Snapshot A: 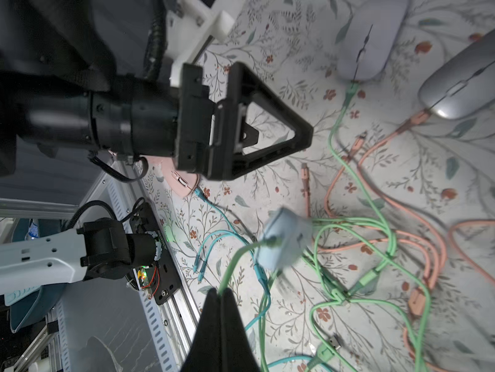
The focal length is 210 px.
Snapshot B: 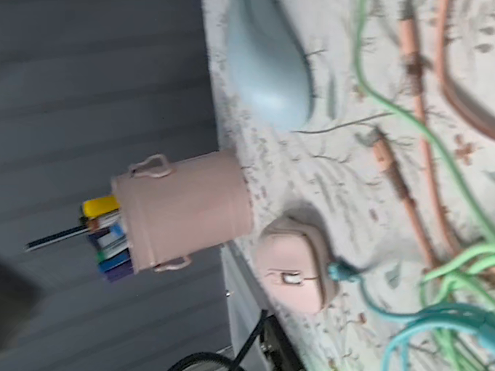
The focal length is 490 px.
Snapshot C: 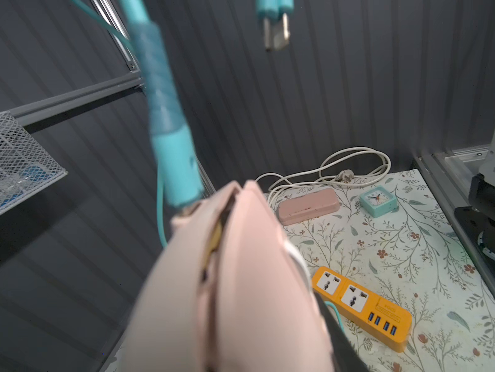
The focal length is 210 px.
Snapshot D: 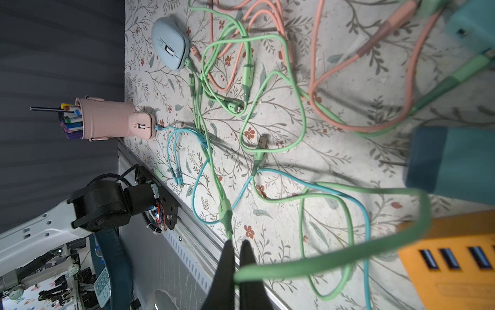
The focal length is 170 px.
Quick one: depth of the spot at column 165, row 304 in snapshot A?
39.3 cm
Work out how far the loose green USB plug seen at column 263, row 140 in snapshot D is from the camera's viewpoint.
21.9 cm
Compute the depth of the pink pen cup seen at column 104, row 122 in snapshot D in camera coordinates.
42.7 cm
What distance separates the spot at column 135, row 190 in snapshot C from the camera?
62.6 cm
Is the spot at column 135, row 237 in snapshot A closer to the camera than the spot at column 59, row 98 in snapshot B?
yep
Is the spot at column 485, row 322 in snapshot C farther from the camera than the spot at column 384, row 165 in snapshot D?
yep
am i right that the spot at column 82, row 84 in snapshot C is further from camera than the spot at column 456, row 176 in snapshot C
yep
